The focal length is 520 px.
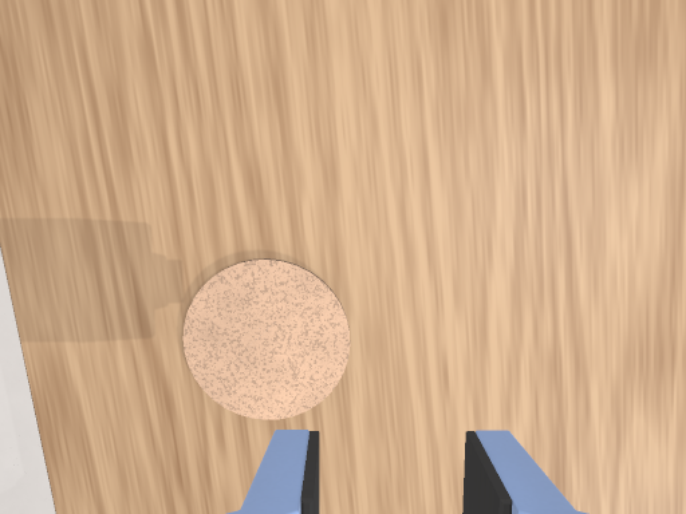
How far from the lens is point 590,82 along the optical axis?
0.295 m

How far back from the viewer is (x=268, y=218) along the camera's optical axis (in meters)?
0.310

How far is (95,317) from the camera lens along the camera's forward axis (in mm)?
322

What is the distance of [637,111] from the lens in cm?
29.7

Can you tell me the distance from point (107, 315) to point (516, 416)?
26.4 centimetres

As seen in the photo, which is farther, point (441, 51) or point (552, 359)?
point (552, 359)

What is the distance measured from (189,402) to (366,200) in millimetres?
170

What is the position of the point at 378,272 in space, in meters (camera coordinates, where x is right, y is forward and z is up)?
(0.022, 0.315, -0.009)

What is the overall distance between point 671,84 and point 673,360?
0.165m

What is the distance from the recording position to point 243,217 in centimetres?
31.0

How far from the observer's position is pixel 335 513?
0.342 metres

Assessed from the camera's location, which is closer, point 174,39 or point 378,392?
point 174,39

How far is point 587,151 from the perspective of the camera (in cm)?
30.1

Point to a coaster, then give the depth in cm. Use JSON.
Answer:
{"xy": [267, 339], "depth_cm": 31.8}

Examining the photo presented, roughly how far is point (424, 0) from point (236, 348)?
0.754ft

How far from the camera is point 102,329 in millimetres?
323

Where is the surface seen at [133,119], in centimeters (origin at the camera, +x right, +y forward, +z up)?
(-12.2, 30.1, 8.0)
